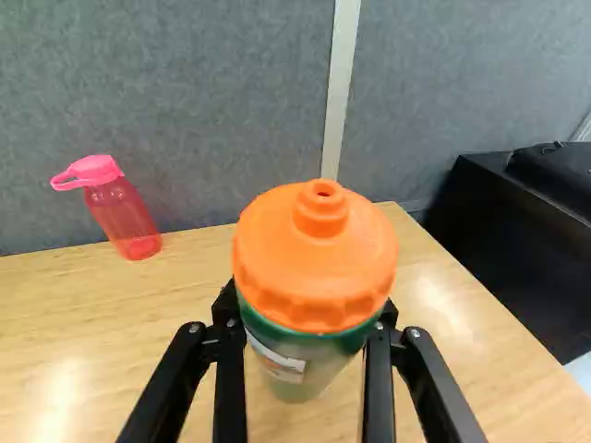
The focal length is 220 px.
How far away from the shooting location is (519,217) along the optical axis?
0.455 meters

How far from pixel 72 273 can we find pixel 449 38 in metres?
0.780

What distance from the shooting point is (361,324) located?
3.14 inches

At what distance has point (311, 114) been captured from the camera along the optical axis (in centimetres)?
41.2

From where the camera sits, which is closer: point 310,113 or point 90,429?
point 90,429

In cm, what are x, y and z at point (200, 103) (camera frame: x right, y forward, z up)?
(-16.5, 35.2, 20.5)

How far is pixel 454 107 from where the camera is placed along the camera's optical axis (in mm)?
482

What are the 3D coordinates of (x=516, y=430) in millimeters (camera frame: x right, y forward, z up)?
(228, 219, -214)

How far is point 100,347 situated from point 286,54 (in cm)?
49.3

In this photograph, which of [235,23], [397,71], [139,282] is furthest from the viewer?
[397,71]

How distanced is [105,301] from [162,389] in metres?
0.337

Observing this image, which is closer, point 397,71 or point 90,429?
point 90,429

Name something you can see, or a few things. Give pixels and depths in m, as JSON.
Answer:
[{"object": "green bottle", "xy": [308, 365], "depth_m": 0.100}]

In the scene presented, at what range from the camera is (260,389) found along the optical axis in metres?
0.247

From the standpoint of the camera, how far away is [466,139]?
0.547 m

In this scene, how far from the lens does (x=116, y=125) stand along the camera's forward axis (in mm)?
337

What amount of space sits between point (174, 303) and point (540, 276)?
2.257 ft

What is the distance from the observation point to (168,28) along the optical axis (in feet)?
0.941
